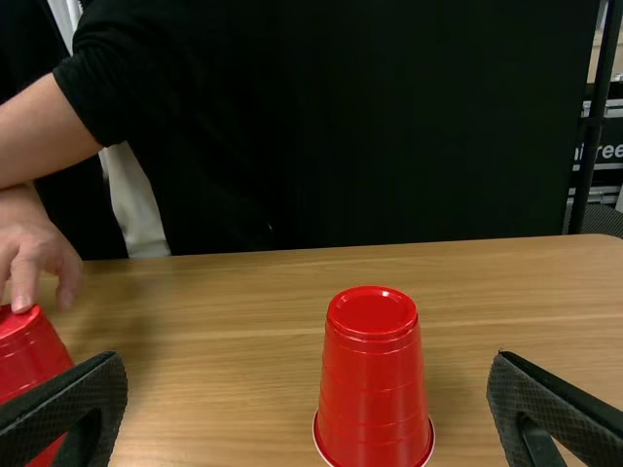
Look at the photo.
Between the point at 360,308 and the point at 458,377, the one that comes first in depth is the point at 360,308.
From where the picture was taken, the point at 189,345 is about 42.6 centimeters away.
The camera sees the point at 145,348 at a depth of 42.6 centimeters.
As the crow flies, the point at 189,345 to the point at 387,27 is 63.2 centimeters.
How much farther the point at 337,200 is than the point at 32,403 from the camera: 70.1 centimeters.
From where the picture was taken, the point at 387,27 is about 68.3 centimeters away.
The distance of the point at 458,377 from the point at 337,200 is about 47.1 centimeters.
